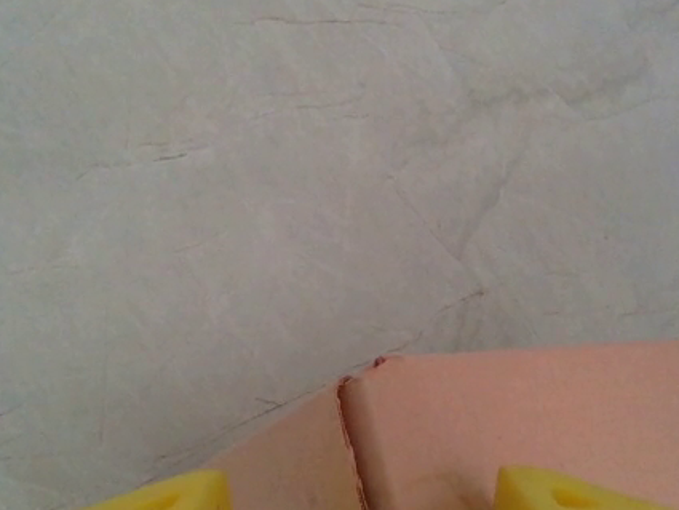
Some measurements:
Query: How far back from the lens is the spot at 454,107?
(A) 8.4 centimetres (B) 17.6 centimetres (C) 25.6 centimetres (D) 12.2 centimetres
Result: (C)
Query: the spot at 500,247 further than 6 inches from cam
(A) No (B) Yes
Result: (B)
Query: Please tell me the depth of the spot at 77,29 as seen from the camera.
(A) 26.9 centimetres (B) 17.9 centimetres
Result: (B)
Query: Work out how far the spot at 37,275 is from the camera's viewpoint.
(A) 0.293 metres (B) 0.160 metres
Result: (B)
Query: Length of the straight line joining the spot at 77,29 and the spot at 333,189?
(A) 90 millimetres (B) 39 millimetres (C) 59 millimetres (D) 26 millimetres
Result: (A)
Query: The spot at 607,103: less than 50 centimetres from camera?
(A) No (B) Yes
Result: (B)
